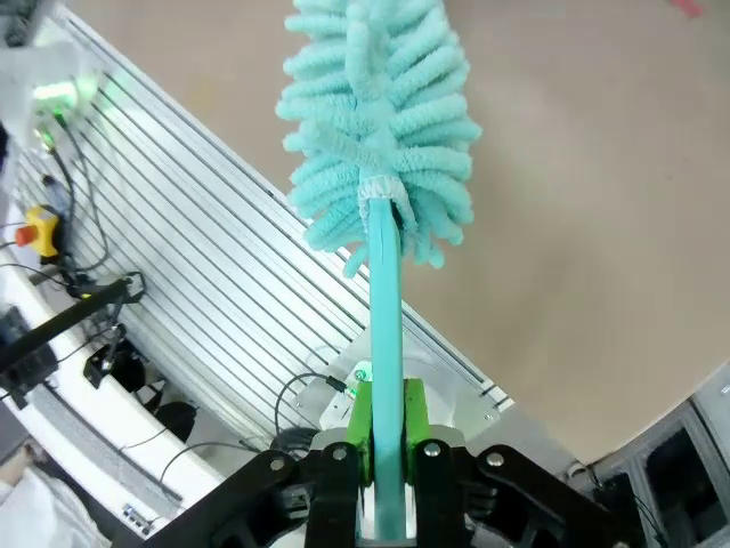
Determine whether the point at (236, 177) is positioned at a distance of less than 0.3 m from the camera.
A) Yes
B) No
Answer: B)
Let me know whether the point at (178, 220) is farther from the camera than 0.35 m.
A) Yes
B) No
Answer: A)
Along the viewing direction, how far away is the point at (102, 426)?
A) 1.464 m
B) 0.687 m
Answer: B)
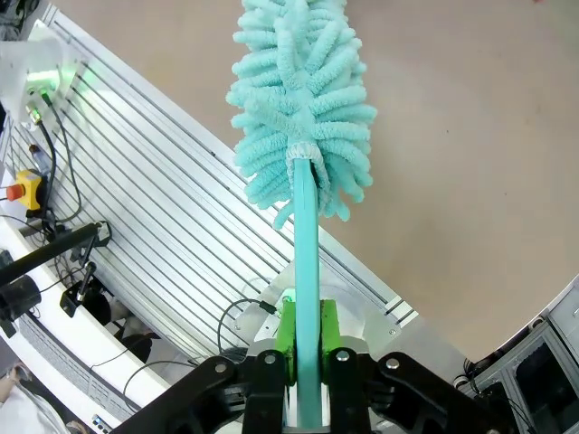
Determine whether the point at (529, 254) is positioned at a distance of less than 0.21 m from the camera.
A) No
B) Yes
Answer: A)
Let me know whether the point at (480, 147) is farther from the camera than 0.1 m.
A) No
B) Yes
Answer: B)
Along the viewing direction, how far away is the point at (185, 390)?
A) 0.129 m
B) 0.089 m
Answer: B)
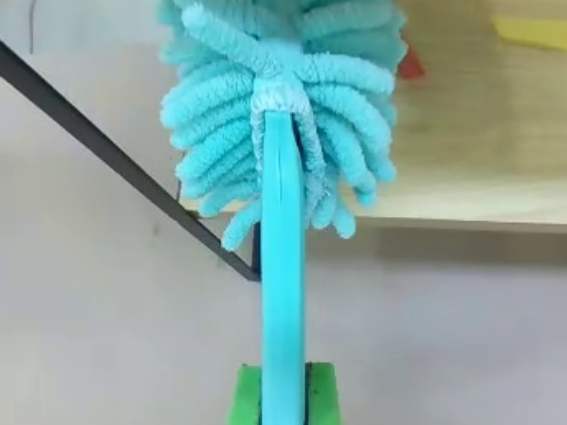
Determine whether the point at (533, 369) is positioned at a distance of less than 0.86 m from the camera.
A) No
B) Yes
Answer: B)
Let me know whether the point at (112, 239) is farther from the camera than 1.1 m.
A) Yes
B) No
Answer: B)
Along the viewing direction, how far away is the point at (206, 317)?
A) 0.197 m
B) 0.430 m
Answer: B)
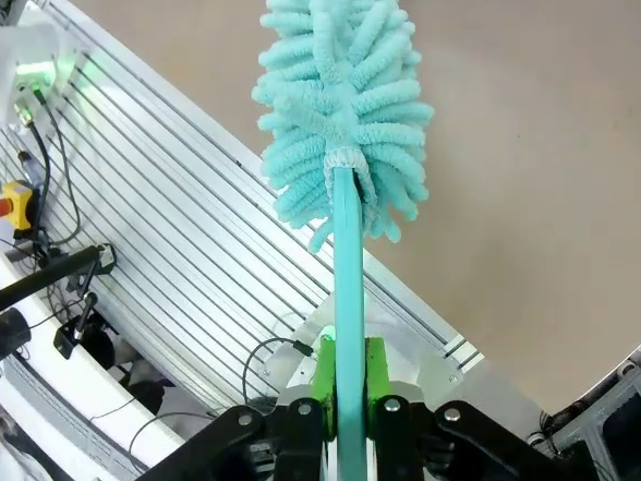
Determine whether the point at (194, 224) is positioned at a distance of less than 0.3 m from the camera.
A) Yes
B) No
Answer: B)
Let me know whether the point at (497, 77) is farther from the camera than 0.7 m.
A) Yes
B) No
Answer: B)
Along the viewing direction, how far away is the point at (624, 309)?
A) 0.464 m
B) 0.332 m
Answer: B)
